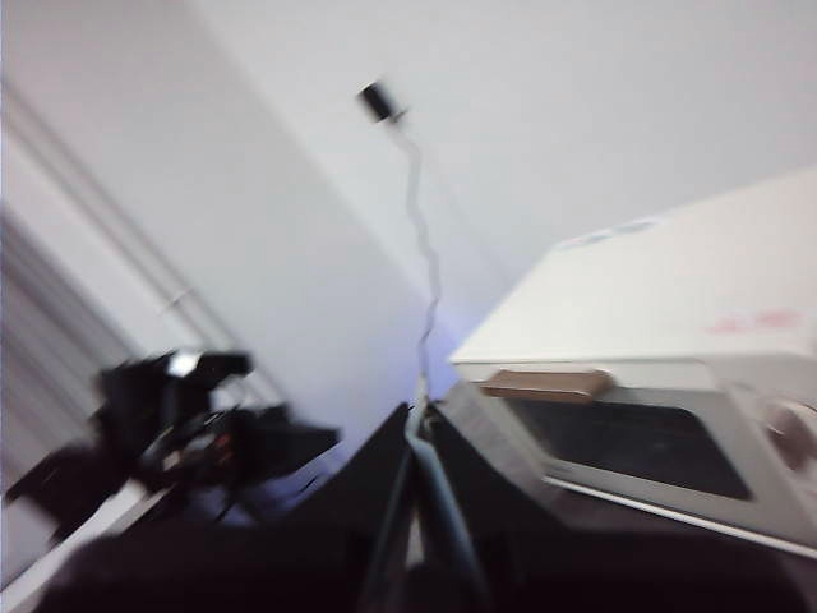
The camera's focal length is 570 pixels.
1. teleop check: sideways distance from claw to the oven at pixel (665, 383)?
right 6.0 inches
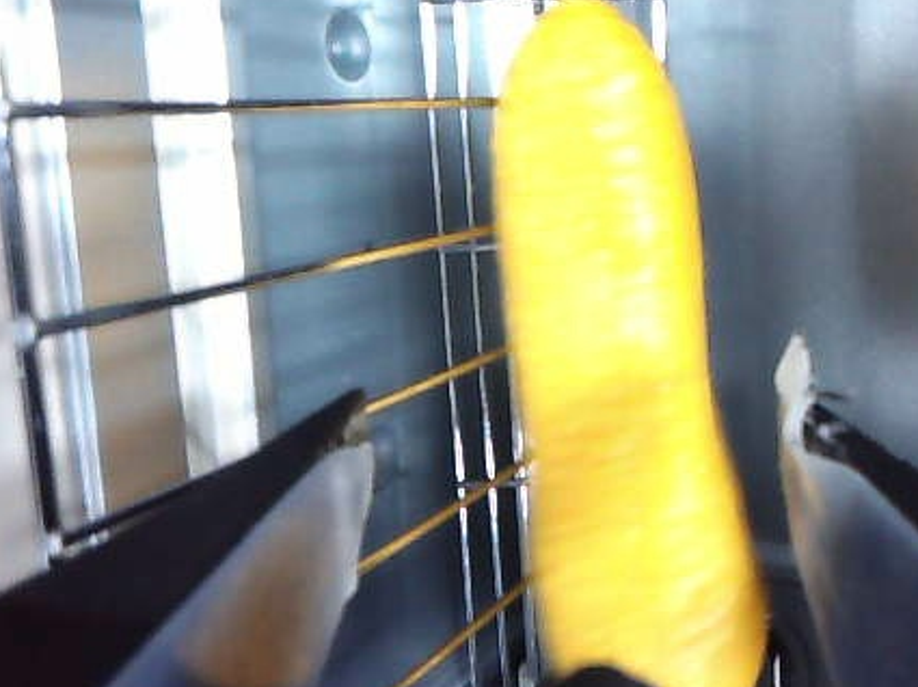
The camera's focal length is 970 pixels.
2. teleop check: sideways distance from claw to the corn at pixel (621, 402)?
right 0.2 inches
